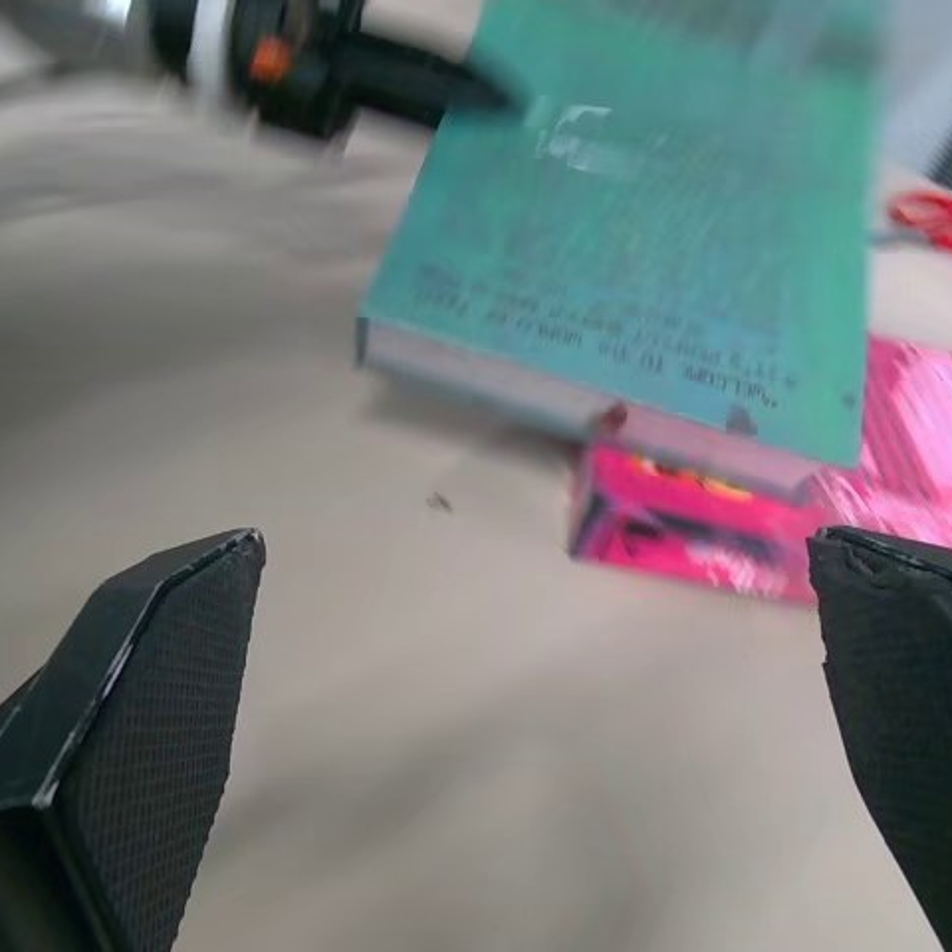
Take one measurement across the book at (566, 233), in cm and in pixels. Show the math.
Physical size ~ 15.9 cm
Endpoints: (401, 226), (865, 248)
Size in pixels = sqrt((865 - 401)**2 + (248 - 226)**2) = 465 px
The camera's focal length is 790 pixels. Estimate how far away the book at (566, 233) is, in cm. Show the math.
Distance = focal length * physical size / size in pixels = 790 * 15.9 / 465 = 27.0 cm
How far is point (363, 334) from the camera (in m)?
0.24
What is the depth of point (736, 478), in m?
0.24
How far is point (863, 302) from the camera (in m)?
0.26
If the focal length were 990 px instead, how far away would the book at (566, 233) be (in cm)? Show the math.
Distance = focal length * physical size / size in pixels = 990 * 15.9 / 465 = 33.9 cm
